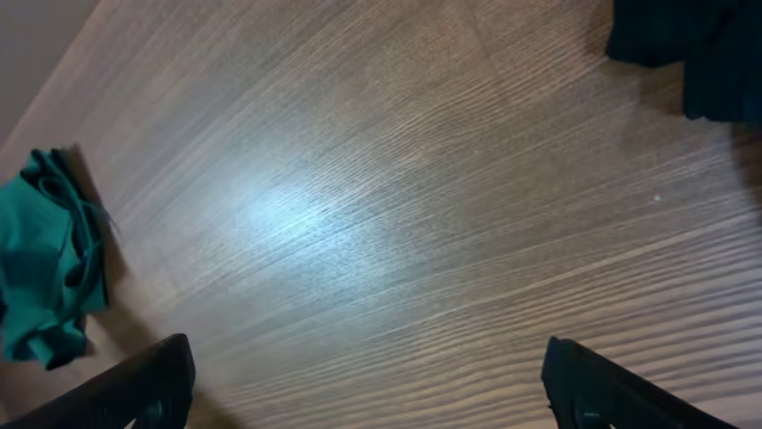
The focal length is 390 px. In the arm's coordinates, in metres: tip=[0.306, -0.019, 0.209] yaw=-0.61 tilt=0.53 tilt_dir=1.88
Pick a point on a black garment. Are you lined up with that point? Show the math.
Black garment: pixel (691, 48)
Where the gripper would land: (502, 230)
Gap right in the picture ≈ 0.099 m
Gap up in the picture ≈ 0.111 m
Picture right, in the arm's axes = (cos(yaw), sin(yaw)) = (cos(-0.61), sin(-0.61)) = (0.820, -0.573)
Picture up, in the arm's axes = (-sin(yaw), cos(yaw)) = (0.573, 0.820)
Move = gap right × picture right + gap up × picture up = 0.099 × (0.820, -0.573) + 0.111 × (0.573, 0.820) = (0.145, 0.034) m
Goal = tip + move = (0.306, -0.019) + (0.145, 0.034) = (0.451, 0.015) m
Length of the move = √(0.145² + 0.034²) = 0.149 m
Lined up (within 0.02 m)? 0.149 ≥ 0.02, so no
